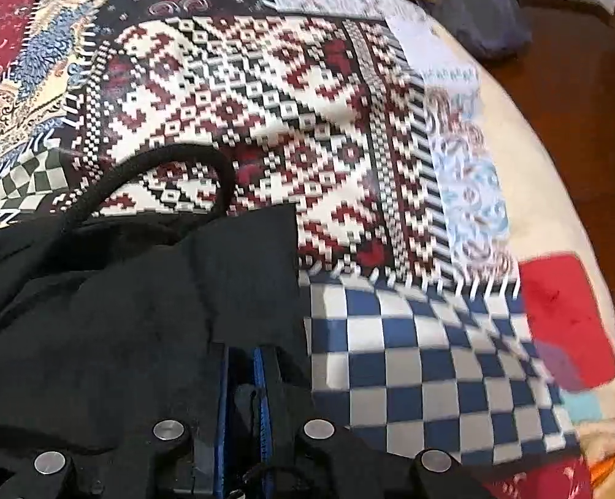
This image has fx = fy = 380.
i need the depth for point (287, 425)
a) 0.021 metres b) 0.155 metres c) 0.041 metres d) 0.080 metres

d

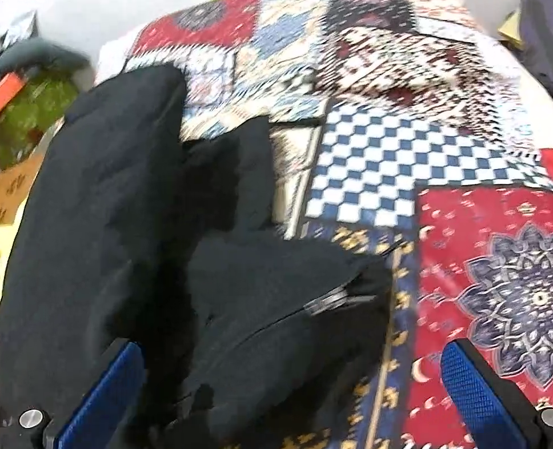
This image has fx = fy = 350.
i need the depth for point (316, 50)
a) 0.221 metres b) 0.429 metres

b

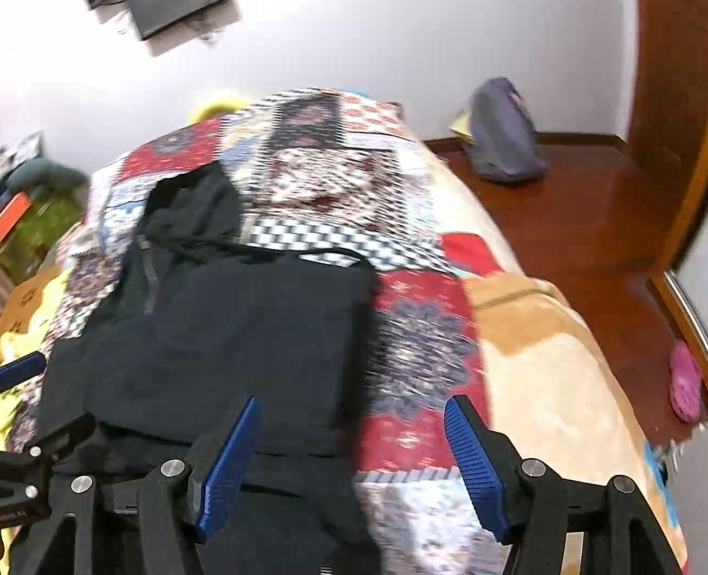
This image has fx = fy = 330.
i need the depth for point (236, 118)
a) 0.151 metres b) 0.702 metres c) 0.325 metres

b

